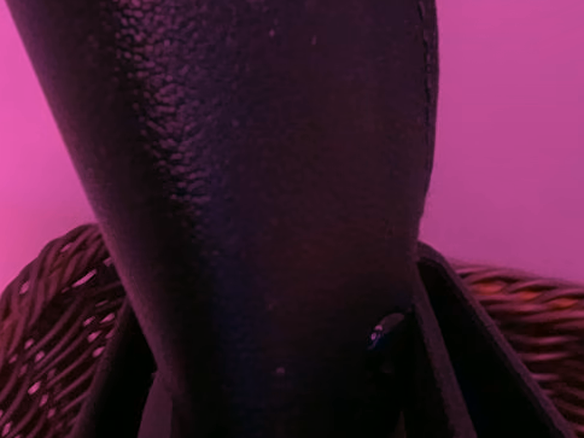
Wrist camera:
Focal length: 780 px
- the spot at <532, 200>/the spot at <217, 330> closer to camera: spot at <217, 330>
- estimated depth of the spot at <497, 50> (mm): 194
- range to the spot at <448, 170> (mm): 217
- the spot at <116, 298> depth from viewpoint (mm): 249
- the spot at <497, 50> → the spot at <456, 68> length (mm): 11
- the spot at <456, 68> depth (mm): 199
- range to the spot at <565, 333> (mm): 218
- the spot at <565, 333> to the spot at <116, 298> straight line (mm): 136
